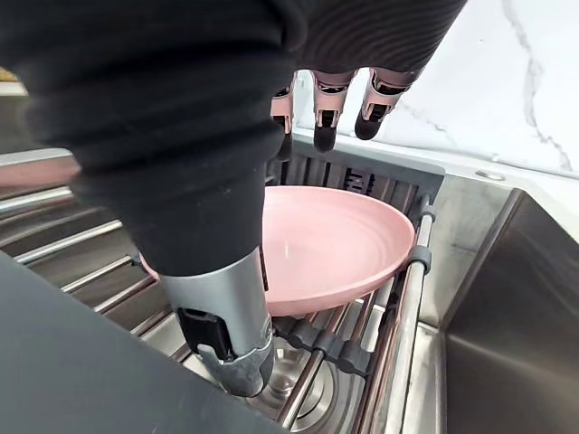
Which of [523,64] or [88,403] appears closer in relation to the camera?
[88,403]

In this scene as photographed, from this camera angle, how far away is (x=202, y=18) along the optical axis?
0.146ft

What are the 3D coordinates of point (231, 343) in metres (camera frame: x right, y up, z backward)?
(-0.014, -0.033, -0.077)

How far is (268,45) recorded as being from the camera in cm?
5.3

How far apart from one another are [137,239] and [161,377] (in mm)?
56

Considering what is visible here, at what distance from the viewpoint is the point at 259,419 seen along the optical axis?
8.3 cm

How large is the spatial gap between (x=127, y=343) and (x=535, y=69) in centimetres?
50.1

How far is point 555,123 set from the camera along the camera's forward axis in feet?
1.13

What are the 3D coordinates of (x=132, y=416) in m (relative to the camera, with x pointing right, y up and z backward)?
(-0.045, -0.057, -0.081)

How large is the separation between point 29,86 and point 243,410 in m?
0.09

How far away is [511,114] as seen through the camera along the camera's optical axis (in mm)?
361

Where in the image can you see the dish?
[335,244]

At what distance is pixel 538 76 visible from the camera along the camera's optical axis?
33.4 centimetres

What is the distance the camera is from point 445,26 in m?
0.07

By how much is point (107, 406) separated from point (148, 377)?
0.01 m

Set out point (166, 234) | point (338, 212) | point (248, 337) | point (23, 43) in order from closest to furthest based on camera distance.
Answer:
point (23, 43), point (166, 234), point (248, 337), point (338, 212)

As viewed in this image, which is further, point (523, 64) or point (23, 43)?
point (523, 64)

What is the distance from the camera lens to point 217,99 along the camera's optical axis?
0.165 ft
